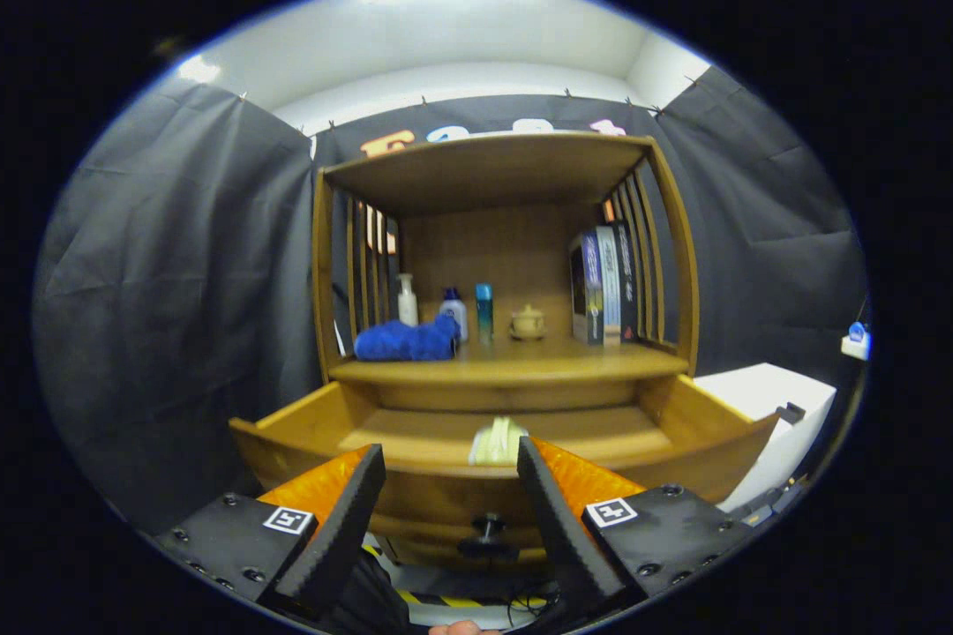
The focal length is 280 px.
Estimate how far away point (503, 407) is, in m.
0.474
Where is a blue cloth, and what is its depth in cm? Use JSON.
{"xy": [393, 342], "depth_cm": 46.3}
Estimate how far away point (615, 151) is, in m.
0.313
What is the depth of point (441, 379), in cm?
37.6
